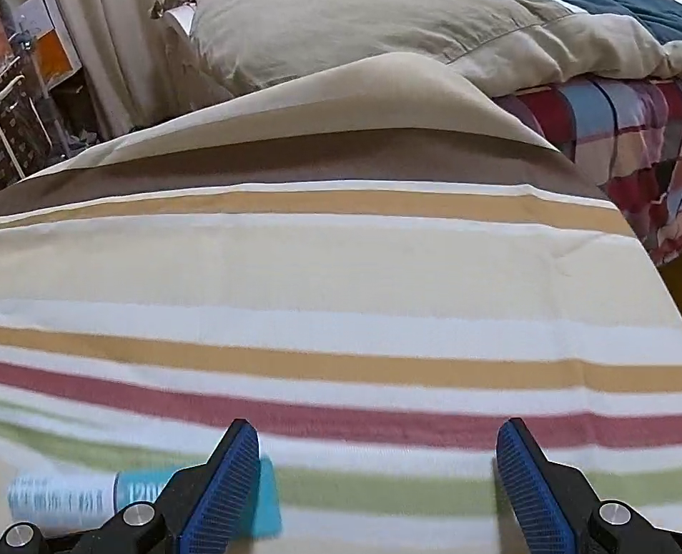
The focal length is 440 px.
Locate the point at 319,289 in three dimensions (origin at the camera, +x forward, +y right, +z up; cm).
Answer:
(16.6, -0.8, -0.5)

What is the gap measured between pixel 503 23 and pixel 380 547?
0.35 m

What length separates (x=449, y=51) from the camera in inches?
11.11

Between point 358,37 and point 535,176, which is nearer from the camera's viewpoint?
point 535,176

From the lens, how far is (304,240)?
186mm

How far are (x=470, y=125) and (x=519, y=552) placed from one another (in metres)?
0.19

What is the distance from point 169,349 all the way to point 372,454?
8.4 cm

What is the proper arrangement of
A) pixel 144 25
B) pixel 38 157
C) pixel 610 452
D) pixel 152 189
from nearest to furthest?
pixel 610 452, pixel 152 189, pixel 38 157, pixel 144 25

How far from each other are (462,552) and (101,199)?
0.823ft

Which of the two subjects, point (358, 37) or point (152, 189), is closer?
point (152, 189)

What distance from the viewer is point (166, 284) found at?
0.584 feet

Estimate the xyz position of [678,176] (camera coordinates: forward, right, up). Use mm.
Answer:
(496, 487, 162)

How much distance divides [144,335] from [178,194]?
0.299ft

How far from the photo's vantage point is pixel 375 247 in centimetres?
17.9

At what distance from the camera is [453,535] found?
0.10 meters

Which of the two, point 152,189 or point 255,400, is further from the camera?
point 152,189

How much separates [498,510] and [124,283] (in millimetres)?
173

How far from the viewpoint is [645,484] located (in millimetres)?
98

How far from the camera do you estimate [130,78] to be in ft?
5.03

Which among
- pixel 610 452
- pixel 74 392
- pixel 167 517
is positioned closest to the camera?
pixel 167 517

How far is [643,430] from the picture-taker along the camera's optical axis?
0.11 m

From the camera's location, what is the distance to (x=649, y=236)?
21.16 inches

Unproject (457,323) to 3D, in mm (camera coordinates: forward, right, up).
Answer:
(149, 40, -16)
